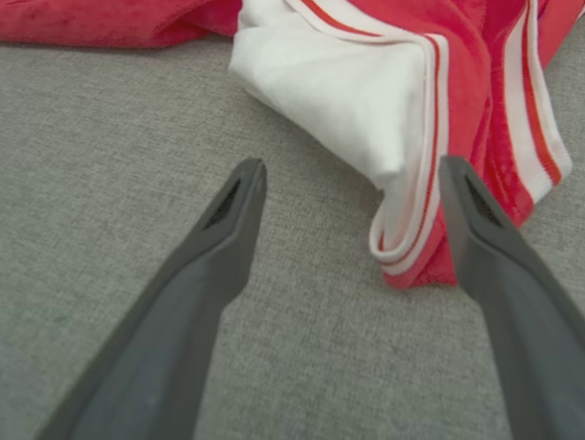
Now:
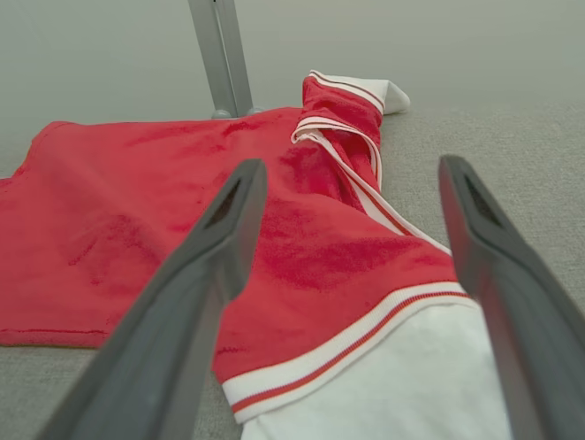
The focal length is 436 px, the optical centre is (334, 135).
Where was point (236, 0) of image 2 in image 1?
out of view
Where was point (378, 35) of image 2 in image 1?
out of view
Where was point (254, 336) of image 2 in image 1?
hidden
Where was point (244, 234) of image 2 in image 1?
on the gripper
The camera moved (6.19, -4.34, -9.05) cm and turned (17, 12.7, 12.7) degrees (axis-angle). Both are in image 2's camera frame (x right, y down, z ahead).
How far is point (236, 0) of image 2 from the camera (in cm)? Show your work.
In image 1: out of view, so can't triangulate
Depth by eye ≈ 71.2 cm
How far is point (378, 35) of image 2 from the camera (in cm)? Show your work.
In image 1: out of view, so can't triangulate
Depth by eye ≈ 72.7 cm
